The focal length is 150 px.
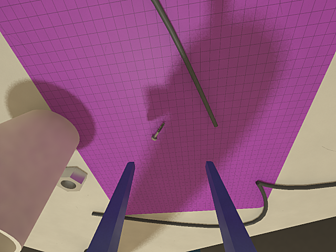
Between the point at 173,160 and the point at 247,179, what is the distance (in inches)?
4.69

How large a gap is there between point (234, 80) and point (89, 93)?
14.0 centimetres

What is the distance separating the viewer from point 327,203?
25.4 cm

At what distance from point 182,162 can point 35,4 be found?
8.05 inches

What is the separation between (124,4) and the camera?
0.349 ft

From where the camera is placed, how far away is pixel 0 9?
0.109 metres

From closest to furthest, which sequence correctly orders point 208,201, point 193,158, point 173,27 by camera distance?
point 173,27 < point 193,158 < point 208,201

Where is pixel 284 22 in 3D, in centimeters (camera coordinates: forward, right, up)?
(11.1, 8.8, 7.9)

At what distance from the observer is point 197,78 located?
13.6 centimetres

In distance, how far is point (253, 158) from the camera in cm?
19.4

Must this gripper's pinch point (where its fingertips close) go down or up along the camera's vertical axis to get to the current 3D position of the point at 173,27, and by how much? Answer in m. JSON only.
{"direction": "up", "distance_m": 0.106}

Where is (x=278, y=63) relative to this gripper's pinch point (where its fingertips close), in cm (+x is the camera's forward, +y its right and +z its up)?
(1.0, 9.4, 8.5)

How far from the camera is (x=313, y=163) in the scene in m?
0.198

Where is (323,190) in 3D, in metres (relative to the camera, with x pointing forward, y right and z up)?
(0.233, 0.248, -0.103)

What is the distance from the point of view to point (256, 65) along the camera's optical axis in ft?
0.422

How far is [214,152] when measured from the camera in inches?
7.42

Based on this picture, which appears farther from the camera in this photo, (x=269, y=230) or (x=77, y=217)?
(x=269, y=230)

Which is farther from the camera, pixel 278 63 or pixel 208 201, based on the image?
pixel 208 201

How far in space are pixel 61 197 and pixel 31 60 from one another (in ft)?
0.760

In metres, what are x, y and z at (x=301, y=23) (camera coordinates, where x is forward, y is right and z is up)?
(0.112, 0.102, 0.078)

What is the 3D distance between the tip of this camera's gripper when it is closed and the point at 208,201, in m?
0.182

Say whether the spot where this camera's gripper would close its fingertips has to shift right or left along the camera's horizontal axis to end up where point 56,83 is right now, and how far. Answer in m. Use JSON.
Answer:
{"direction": "left", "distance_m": 0.108}

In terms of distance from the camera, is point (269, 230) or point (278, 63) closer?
point (278, 63)

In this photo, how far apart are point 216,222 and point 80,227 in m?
0.290

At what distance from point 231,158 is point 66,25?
219mm

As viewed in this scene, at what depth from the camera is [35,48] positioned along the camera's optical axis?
0.404ft

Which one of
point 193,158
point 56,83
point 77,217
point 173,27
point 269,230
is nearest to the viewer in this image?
point 173,27
